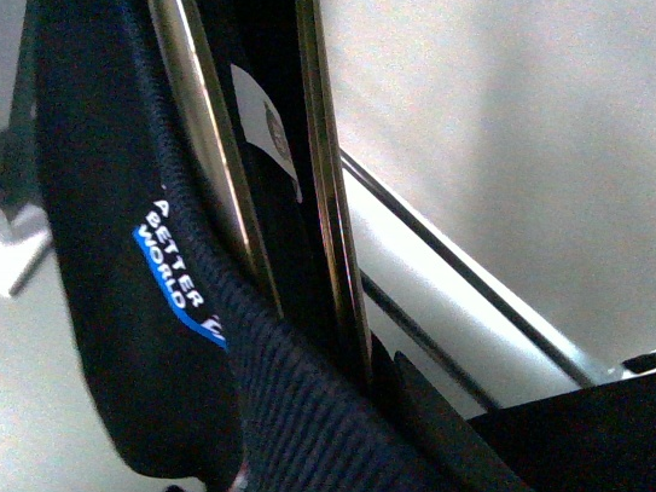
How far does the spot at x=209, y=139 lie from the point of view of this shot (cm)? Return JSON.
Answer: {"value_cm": 7.5}
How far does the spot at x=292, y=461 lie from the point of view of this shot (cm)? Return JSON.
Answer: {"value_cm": 6.5}
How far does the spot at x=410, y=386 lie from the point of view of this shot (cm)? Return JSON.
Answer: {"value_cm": 7.7}
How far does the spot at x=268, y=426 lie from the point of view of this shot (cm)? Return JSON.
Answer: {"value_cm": 6.8}
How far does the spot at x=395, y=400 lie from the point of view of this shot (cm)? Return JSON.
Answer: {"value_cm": 7.8}
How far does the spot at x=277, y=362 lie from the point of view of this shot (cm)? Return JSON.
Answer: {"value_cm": 6.6}
